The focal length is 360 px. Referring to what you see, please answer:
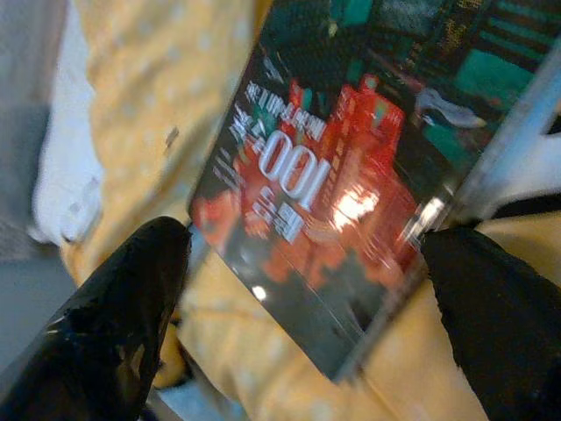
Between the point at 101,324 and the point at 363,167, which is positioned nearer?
the point at 101,324

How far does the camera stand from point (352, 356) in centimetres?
12.5

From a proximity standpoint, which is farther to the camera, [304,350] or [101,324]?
[304,350]

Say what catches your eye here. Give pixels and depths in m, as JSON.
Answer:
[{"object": "book", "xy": [334, 201], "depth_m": 0.134}]

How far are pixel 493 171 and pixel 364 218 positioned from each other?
42 millimetres

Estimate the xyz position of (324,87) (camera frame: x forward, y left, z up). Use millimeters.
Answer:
(140, -18, 48)

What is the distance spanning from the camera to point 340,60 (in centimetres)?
13.5

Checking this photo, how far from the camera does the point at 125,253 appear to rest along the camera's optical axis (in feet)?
0.253

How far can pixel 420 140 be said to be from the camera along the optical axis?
0.109m

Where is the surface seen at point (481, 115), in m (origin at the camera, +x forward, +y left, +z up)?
(0.095, -0.054, 0.025)

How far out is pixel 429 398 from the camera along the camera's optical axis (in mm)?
104

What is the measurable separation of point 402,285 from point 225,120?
0.125 meters

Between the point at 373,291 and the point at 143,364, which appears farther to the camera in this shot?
the point at 373,291

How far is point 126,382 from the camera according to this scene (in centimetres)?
6.5

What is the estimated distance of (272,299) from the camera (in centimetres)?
15.4

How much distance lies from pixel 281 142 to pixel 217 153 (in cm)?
4.8

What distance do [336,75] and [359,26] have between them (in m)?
0.019

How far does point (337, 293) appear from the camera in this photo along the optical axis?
131 mm
